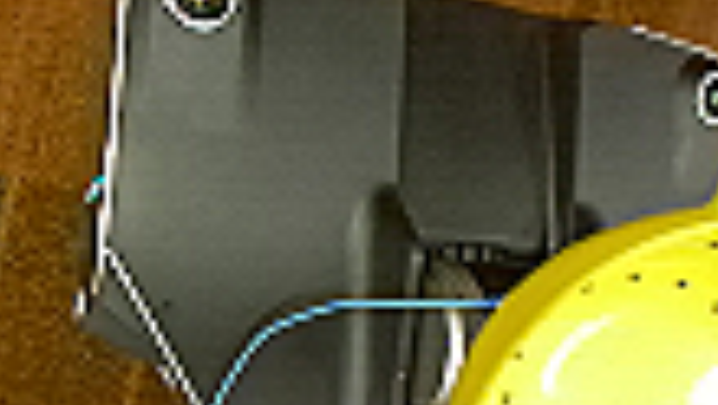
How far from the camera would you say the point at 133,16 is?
416mm

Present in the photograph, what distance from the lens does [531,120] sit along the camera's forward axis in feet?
1.89

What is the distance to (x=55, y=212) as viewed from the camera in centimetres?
66.7

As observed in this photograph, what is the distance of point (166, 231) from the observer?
41.2 centimetres

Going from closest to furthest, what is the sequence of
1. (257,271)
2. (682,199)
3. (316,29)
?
1. (257,271)
2. (316,29)
3. (682,199)

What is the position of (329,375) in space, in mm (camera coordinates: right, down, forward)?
(-22, 128, 433)

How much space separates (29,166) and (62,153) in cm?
3.7

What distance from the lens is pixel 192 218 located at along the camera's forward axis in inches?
16.50

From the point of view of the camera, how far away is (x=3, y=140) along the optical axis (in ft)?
2.11

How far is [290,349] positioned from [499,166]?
0.858 feet

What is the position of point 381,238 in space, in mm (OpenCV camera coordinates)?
(17, 28, 457)

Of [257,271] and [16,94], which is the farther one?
[16,94]

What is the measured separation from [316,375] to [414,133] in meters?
0.22

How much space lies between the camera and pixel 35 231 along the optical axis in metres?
0.66

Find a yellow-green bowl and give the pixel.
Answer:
[708, 375]

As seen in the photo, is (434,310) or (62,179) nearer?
(434,310)

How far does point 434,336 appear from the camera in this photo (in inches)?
17.10

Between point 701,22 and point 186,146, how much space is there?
96.6 centimetres
